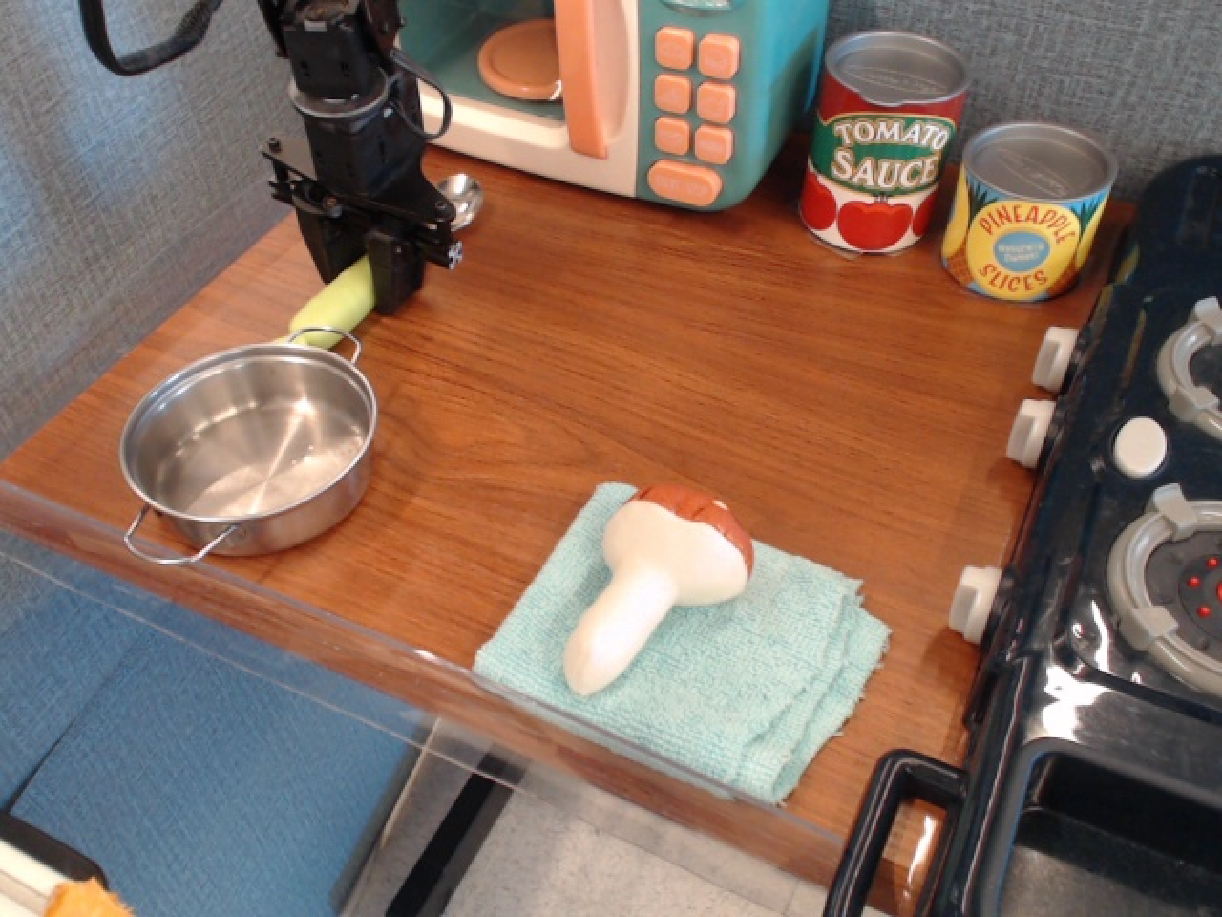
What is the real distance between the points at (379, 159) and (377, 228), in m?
0.035
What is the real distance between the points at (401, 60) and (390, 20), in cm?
2.4
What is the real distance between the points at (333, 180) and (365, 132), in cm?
3.2
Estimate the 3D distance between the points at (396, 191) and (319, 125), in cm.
4.2
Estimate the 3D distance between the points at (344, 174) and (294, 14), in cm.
7.0
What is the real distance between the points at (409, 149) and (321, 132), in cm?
4.4
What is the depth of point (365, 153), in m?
0.493
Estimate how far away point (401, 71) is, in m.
0.493
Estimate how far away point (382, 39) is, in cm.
46.6
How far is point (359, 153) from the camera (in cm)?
49.0
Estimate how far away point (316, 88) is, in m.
0.471
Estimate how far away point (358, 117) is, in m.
0.474
